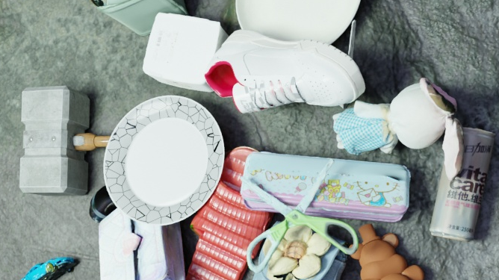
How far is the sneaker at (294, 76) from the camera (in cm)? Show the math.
Edges: (204, 79), (364, 80)
True span across the view ≈ 20.8 cm
Span in the image = √((364 - 204)² + (80 - 79)²) = 160 px
Focal length ≈ 690 px
Depth = focal length × true span / span in the image = 690 × 20.8 / 160 = 89.7 cm
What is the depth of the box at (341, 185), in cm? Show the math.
Edges: (241, 179), (409, 194)
True span across the view ≈ 21.9 cm
Span in the image = √((409 - 241)² + (194 - 179)²) = 169 px
Depth = focal length × true span / span in the image = 690 × 21.9 / 169 = 89.4 cm
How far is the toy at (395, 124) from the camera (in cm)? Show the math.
Edges: (333, 116), (463, 149)
True span across the view ≈ 17.0 cm
Span in the image = √((463 - 333)² + (149 - 116)²) = 134 px
Depth = focal length × true span / span in the image = 690 × 17.0 / 134 = 87.5 cm
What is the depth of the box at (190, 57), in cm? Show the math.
Edges: (153, 22), (226, 38)
True span across the view ≈ 11.1 cm
Span in the image = √((226 - 153)² + (38 - 22)²) = 75 px
Depth = focal length × true span / span in the image = 690 × 11.1 / 75 = 102.1 cm
